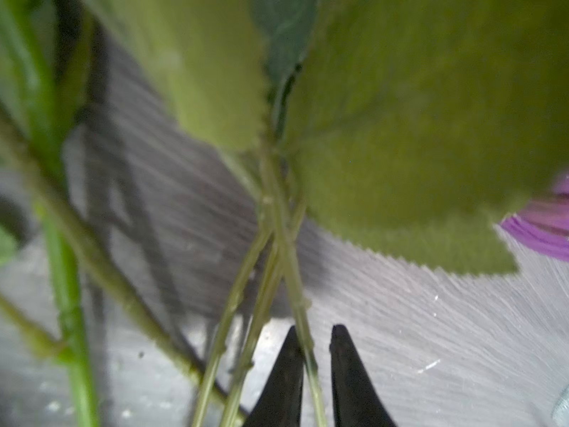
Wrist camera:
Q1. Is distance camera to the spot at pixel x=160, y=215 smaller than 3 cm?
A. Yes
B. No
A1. B. No

